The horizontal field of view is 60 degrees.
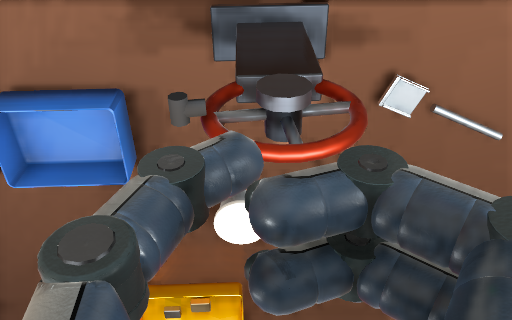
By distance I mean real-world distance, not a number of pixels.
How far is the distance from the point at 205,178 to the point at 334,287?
0.122 ft

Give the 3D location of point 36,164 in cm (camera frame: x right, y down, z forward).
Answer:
(-35.0, 0.7, 70.9)

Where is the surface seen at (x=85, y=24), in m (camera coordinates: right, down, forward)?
(-0.228, -0.181, 0.594)

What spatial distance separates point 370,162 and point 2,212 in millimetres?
834

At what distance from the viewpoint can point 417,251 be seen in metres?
0.080

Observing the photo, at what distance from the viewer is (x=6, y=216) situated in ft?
2.555

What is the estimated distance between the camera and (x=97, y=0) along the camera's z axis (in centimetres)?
57.7

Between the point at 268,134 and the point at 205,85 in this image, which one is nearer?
the point at 268,134

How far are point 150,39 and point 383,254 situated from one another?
1.885 ft

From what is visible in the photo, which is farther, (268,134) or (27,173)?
(27,173)

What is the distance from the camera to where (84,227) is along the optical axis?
3.25 inches

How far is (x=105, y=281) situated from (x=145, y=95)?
0.609 m

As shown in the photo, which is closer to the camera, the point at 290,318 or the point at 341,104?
the point at 341,104

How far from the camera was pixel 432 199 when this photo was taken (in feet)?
0.253

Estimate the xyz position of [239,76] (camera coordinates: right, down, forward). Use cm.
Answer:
(-1.7, -8.5, 45.1)

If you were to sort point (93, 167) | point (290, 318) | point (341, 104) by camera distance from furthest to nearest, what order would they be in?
point (290, 318)
point (93, 167)
point (341, 104)

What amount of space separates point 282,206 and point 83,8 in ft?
1.939

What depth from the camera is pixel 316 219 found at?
0.080m

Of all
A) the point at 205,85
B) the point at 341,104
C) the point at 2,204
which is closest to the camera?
the point at 341,104

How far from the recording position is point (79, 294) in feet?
0.230

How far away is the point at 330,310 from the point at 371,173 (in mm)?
943

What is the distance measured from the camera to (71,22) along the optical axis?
592 mm

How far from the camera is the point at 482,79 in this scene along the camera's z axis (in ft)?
2.162
